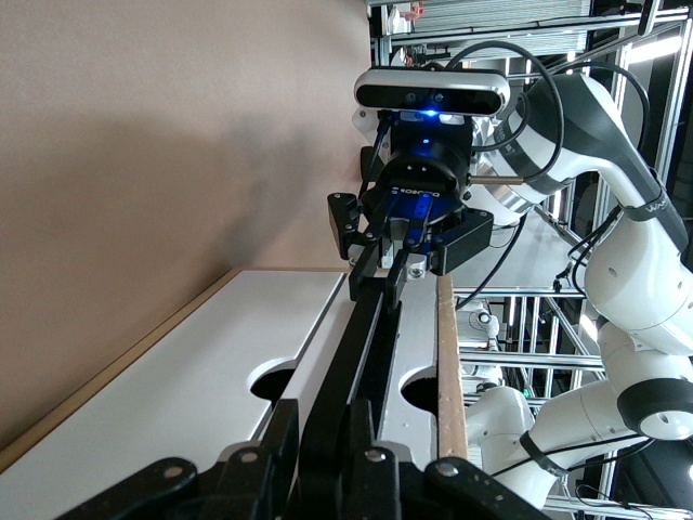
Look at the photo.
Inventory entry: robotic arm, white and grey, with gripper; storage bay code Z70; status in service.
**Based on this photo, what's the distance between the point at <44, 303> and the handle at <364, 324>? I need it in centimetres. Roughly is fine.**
16

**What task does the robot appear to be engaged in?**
Manipulating white furniture panels

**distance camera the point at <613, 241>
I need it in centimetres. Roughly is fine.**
48

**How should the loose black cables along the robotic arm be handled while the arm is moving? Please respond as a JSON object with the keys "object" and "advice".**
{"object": "black cables", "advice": "Keep them clear of the joints and avoid pulling or snagging them."}

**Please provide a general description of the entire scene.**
A white and grey robotic arm carries a black gripper with a camera mounted above it, beside white panels with rounded cutouts and wood-toned edges. A plain beige surface fills the upper left, while metal framing, bright lights and further equipment are visible in the background on the right.

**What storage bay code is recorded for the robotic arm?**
Z70

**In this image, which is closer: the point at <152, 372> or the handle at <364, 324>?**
handle at <364, 324>

